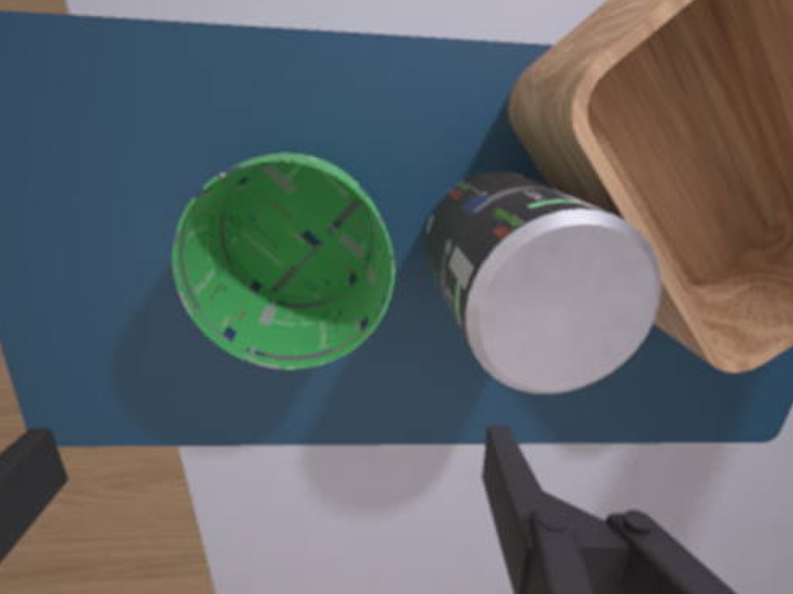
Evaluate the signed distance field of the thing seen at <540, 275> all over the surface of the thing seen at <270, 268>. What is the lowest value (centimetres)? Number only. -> 2.4
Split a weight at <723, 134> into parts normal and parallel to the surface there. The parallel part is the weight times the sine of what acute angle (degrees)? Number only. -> 0
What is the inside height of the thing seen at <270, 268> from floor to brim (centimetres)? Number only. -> 7.1
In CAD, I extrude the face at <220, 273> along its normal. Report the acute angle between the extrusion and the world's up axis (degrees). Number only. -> 82
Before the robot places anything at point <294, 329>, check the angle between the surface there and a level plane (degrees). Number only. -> 84
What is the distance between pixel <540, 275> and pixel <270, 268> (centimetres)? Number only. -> 15.7
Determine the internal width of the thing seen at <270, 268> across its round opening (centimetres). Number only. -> 8.9
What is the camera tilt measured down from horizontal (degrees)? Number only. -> 68
